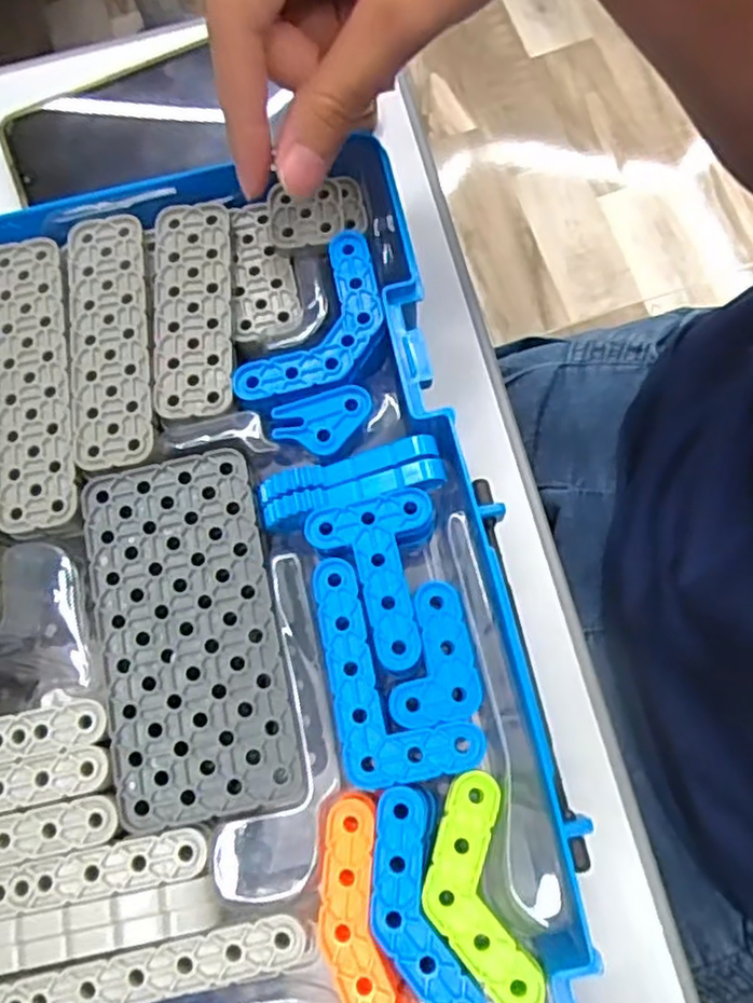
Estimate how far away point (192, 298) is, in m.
0.235
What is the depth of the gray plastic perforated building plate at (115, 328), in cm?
23.3
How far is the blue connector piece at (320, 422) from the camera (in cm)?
22.2
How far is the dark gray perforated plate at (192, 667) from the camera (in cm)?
20.7
